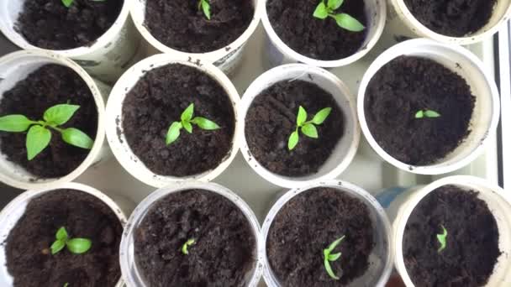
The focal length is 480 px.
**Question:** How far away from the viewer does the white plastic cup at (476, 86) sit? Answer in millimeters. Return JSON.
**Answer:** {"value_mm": 278}

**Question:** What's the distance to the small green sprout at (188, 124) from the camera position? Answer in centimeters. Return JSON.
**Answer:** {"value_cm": 25.5}

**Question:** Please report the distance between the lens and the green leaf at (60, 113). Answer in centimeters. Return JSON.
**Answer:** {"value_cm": 24.6}

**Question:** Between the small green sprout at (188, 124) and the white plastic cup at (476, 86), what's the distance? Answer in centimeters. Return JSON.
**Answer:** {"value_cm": 16.9}

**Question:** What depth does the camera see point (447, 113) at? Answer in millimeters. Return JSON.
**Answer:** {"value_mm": 280}

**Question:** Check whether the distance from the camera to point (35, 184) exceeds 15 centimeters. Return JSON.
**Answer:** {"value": true}

